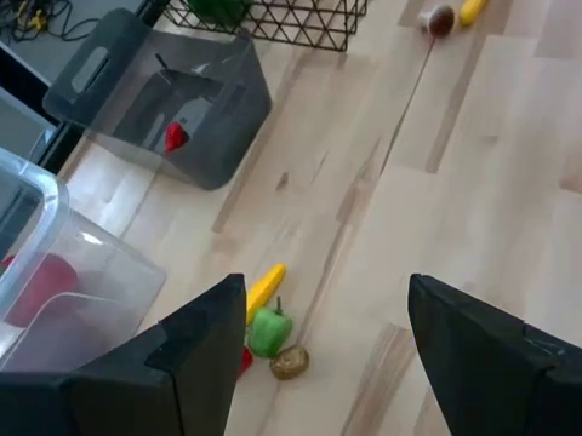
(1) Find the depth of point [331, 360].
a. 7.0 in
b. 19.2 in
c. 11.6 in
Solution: c
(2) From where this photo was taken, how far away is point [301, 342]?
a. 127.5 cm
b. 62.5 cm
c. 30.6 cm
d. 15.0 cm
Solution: c
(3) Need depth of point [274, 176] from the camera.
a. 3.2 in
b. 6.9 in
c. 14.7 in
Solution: c
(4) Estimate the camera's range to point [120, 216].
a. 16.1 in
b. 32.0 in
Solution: a
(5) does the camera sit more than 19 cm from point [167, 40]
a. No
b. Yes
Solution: b
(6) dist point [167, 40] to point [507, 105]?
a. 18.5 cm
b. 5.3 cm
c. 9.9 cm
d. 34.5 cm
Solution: d
